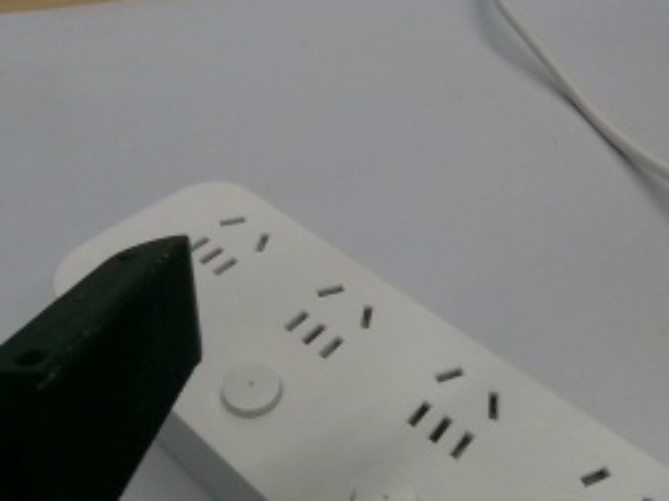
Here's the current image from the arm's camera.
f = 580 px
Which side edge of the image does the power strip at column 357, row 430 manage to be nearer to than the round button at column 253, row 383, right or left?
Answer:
Right.
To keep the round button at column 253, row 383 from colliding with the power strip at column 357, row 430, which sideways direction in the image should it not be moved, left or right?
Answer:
Right.
